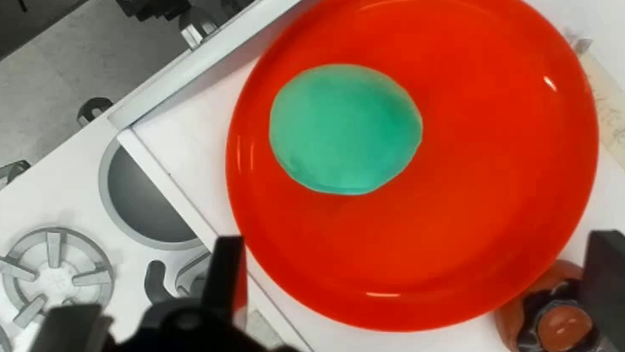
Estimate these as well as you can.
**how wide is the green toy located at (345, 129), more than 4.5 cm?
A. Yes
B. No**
A

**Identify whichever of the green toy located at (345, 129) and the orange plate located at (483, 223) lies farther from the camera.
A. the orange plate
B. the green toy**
A

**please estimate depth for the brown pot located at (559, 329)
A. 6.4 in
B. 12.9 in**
B

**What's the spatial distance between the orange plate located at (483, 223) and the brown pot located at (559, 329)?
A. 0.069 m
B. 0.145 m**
A

